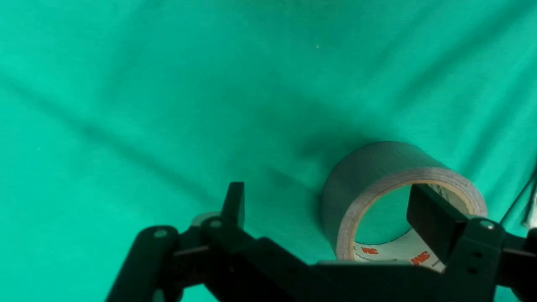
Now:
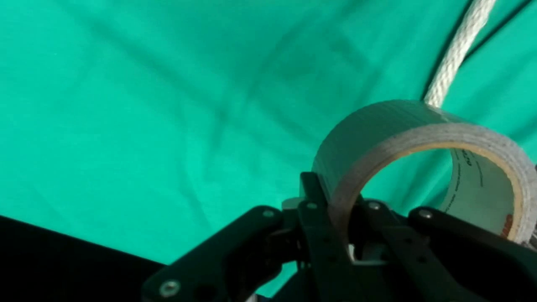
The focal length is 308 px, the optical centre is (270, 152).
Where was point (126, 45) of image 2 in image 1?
[138, 131]
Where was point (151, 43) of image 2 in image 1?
[171, 126]
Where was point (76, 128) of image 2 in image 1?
[69, 237]
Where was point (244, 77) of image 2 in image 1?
[294, 162]
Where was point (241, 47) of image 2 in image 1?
[291, 124]
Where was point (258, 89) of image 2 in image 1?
[312, 176]
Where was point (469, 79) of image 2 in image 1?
out of view
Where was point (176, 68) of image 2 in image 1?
[203, 156]
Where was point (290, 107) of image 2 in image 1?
hidden
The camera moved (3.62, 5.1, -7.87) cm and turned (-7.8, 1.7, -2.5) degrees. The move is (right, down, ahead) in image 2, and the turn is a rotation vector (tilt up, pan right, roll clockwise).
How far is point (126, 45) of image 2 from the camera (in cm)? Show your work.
Same point in image 1: (138, 131)
Lens distortion: small
Corrected for the turn = (138, 131) rotated by (7.8, -1.7, 2.5) degrees = (126, 81)
Parallax in y = 81 - 45 = 36 px
Pixels from centre = 81 - 152 = -71 px
Depth = (focal length * move down - pixels from centre * move ahead) / parallax = (308 * 5.1 - (-71) * (-7.87)) / 36 = (1570.8 - 558.77) / 36 = 1012.03 / 36 = 28.1 cm
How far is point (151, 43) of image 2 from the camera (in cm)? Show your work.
Same point in image 1: (171, 126)
Lens distortion: small
Corrected for the turn = (171, 126) rotated by (7.8, -1.7, 2.5) degrees = (161, 78)
Parallax in y = 78 - 43 = 35 px
Pixels from centre = 78 - 152 = -74 px
Depth = (focal length * move down - pixels from centre * move ahead) / parallax = (308 * 5.1 - (-74) * (-7.87)) / 35 = (1570.8 - 582.38) / 35 = 988.42 / 35 = 28.2 cm
